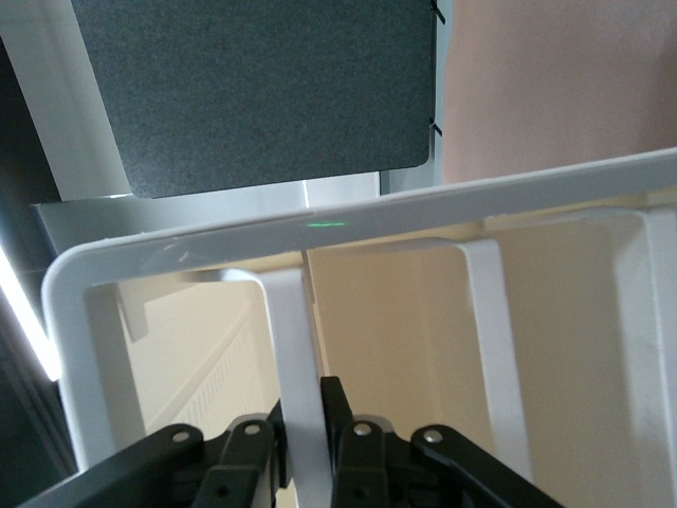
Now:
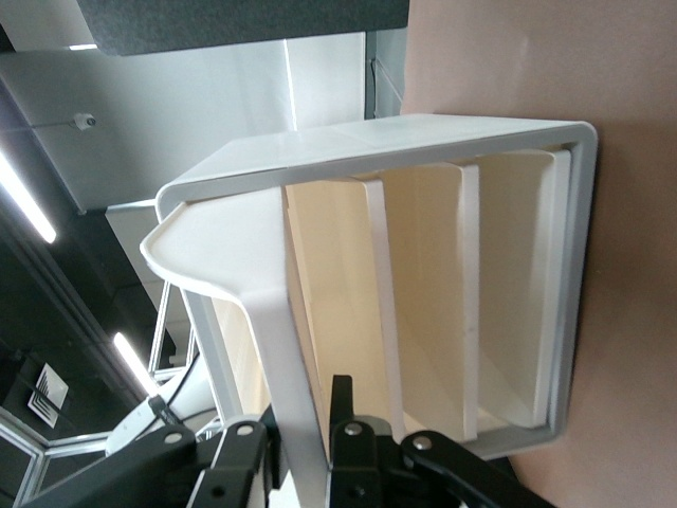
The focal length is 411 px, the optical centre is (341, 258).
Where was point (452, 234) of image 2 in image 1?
[616, 345]
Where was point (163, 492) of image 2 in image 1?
on the gripper
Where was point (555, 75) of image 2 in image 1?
out of view
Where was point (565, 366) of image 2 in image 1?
out of view
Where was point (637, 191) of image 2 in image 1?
out of view
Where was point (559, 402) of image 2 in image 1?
out of view
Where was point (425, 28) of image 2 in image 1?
[466, 118]
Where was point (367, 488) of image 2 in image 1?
on the gripper
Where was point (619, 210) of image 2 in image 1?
out of view
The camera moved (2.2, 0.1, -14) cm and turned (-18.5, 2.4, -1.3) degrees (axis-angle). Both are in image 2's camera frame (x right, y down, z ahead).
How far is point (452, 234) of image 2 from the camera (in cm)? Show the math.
Same point in image 1: (616, 345)
Lens distortion: small
Without the rotation = (616, 345) rotated by (18.5, -2.4, 1.3) degrees = (587, 216)
Disparity in x = 587 - 452 = 135 px
Pixels from centre = 587 - 341 = 246 px
Depth = (focal length × move right - pixels from centre × move ahead) / disparity = (411 × 2.2 - 246 × (-14)) / 135 = (904.2 - (-3444)) / 135 = 4348.2 / 135 = 32.2 cm
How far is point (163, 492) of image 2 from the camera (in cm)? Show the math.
Same point in image 1: it moves with the camera, so can't triangulate
Depth by eye ≈ 10.0 cm
